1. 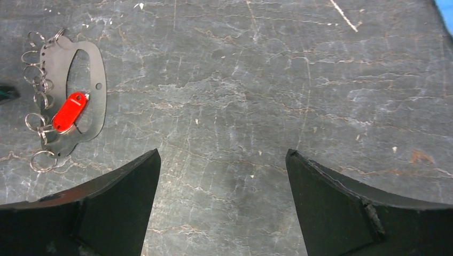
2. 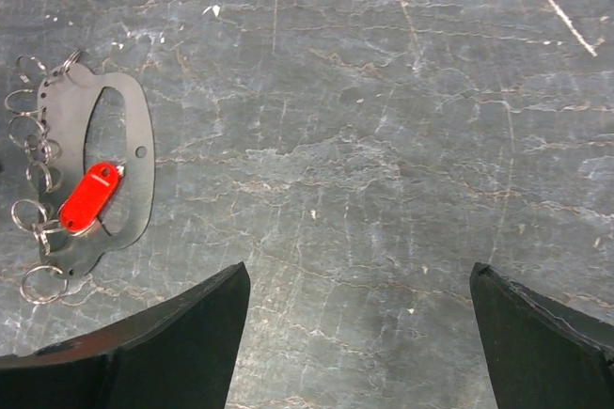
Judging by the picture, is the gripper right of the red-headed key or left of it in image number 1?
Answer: right
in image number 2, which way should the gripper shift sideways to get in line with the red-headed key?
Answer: left
